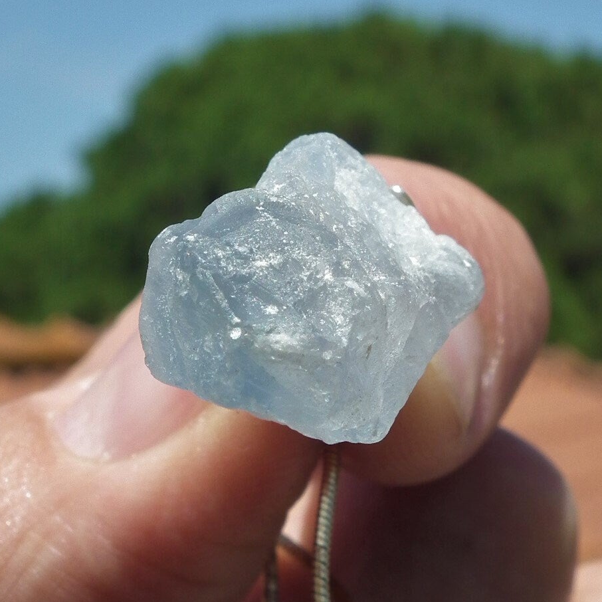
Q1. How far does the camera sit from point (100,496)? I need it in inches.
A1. From the lens, point (100,496) is about 4.8 inches away.

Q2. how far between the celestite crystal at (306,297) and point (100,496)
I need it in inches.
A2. As the crow flies, the celestite crystal at (306,297) to point (100,496) is 1.0 inches.

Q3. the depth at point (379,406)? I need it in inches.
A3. The camera sees point (379,406) at a depth of 4.4 inches.

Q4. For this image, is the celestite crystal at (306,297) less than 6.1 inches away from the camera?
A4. Yes

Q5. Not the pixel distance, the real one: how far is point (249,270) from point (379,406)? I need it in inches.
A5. Point (249,270) and point (379,406) are 0.5 inches apart.

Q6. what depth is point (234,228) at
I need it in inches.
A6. The z-distance from the camera to point (234,228) is 4.3 inches.

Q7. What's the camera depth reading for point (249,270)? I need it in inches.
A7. Along the camera's viewing axis, point (249,270) is 4.3 inches out.

